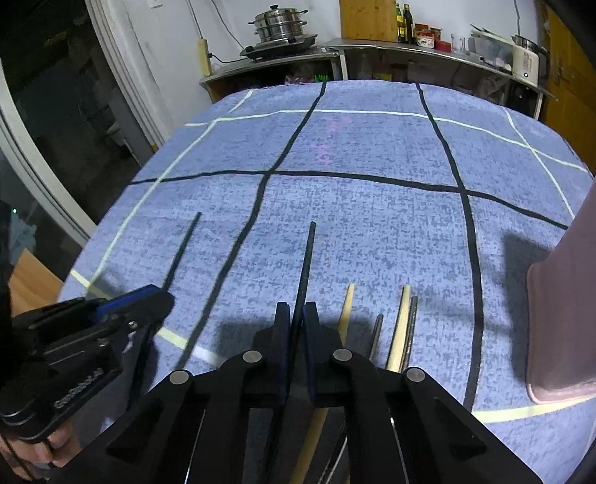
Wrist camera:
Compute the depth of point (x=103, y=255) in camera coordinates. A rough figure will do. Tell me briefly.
In this image, the depth of point (x=103, y=255) is roughly 20 cm.

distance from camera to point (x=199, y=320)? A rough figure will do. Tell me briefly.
The distance from the camera to point (x=199, y=320) is 13 cm.

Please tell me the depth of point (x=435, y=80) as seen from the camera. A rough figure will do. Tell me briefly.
The camera sees point (x=435, y=80) at a depth of 91 cm.

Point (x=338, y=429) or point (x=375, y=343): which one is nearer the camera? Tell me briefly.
In the depth comparison of point (x=338, y=429) and point (x=375, y=343), the closer one is point (x=338, y=429).

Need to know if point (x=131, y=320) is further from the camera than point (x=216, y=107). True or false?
False.

